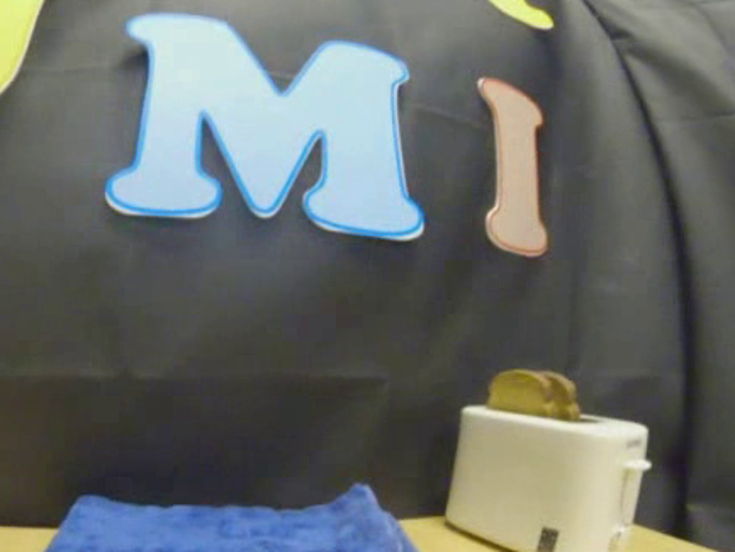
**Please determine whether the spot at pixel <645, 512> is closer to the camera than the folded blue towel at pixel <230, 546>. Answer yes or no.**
no

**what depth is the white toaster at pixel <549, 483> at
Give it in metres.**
0.516 metres

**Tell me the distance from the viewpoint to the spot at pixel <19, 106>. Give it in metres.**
0.503 metres

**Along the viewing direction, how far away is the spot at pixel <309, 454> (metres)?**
0.591 metres

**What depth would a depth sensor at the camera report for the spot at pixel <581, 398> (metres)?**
0.821 metres

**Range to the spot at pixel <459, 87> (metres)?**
0.816 metres

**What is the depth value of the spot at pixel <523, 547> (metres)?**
0.521 metres

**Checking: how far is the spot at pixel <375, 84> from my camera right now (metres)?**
0.728 metres

